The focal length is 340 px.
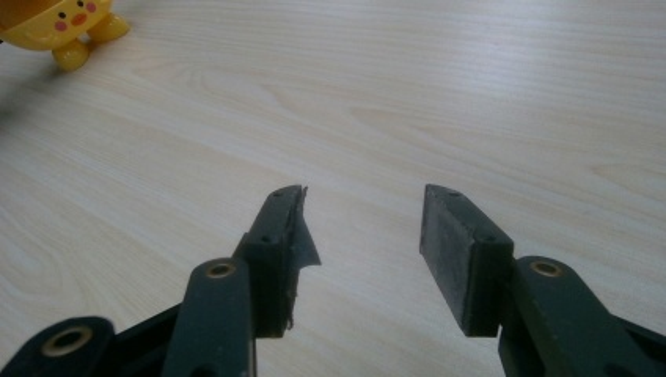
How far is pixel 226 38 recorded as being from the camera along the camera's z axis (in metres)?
0.345

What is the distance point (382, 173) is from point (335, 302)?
0.082 metres

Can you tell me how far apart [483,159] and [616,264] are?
80 millimetres

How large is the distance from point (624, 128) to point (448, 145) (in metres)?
0.095

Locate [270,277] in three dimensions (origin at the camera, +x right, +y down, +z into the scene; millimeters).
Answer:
(-13, 19, 73)

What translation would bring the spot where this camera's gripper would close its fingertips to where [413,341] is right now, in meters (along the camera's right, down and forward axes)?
(0.028, 0.063, 0.042)

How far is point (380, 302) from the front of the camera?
0.167 m

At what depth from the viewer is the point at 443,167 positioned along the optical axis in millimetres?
203

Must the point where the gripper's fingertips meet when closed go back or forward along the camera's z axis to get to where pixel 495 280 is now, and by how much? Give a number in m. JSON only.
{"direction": "back", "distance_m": 0.040}

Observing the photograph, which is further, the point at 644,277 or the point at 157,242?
the point at 157,242

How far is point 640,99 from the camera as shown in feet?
0.651

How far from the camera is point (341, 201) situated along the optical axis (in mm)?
205

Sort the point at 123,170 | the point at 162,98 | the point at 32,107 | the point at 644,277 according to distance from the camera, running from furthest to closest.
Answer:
the point at 32,107 > the point at 162,98 > the point at 123,170 > the point at 644,277

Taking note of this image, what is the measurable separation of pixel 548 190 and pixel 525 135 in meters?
0.039

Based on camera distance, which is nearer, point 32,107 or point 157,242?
point 157,242

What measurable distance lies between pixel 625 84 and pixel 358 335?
0.217m

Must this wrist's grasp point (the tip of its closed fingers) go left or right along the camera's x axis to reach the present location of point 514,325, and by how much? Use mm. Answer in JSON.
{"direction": "right", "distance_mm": 27}

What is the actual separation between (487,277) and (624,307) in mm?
121

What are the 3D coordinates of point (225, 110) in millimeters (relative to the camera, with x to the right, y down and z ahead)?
(-87, -63, 279)

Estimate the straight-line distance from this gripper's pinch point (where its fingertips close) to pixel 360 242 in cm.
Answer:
7.9

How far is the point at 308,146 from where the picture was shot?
236 millimetres

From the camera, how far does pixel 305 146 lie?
23.6cm

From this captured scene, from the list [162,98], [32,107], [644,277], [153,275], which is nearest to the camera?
[644,277]

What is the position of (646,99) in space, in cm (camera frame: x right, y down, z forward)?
(18.3, -5.1, 19.7)

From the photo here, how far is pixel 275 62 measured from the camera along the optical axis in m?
0.301

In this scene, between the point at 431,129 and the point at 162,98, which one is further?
the point at 162,98

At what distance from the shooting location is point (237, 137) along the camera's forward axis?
25.8 cm
